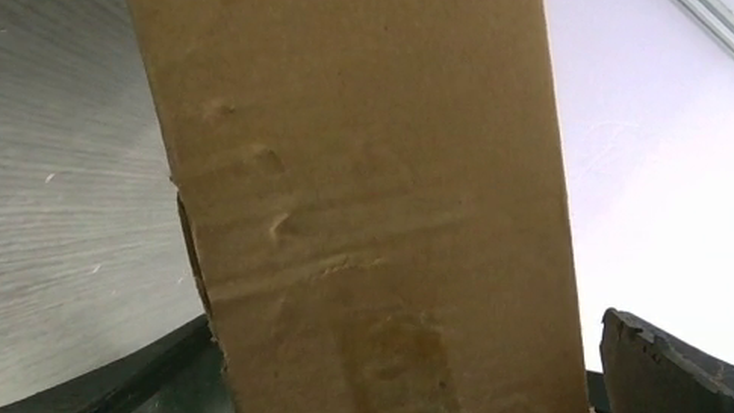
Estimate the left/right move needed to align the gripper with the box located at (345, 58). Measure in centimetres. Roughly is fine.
1 cm to the left
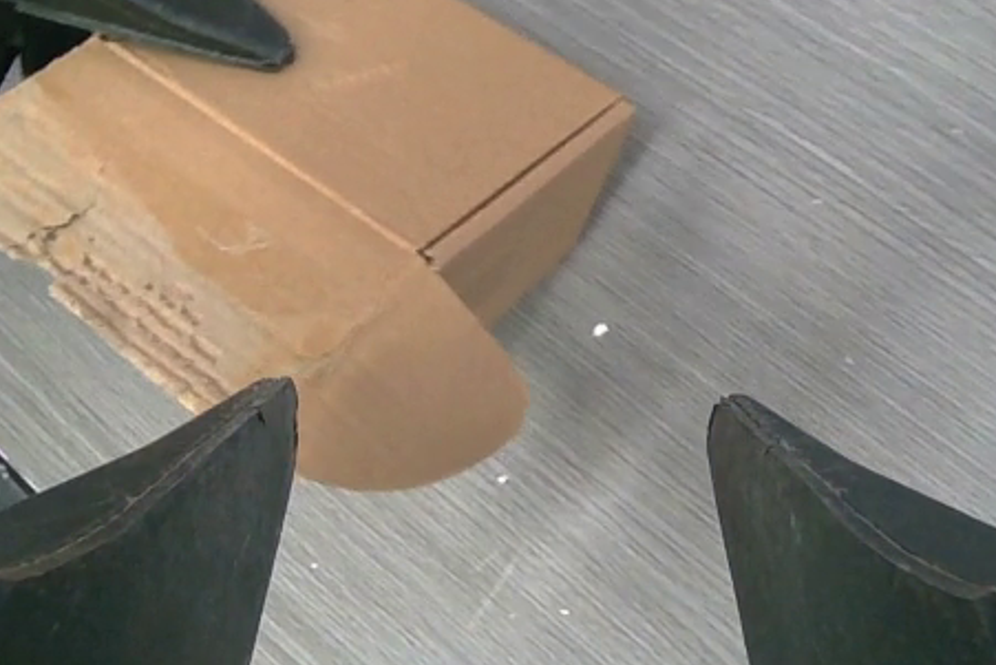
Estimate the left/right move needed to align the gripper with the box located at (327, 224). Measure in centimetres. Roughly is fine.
4 cm to the left
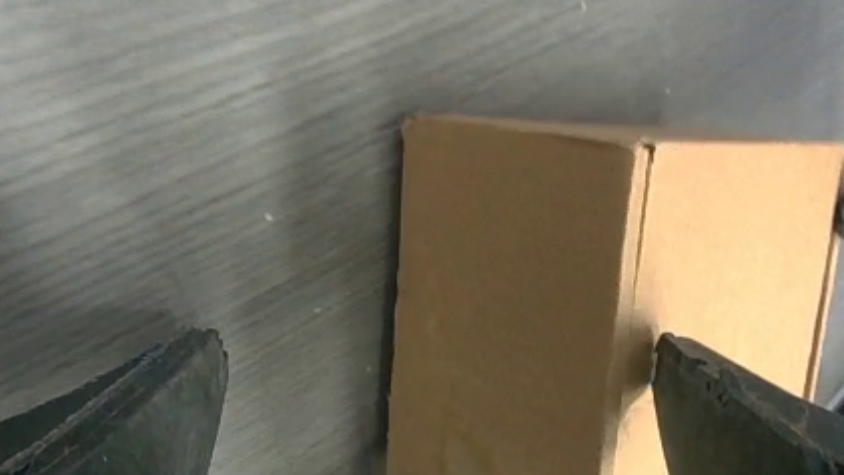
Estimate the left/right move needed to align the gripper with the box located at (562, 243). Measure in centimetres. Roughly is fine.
2 cm to the right
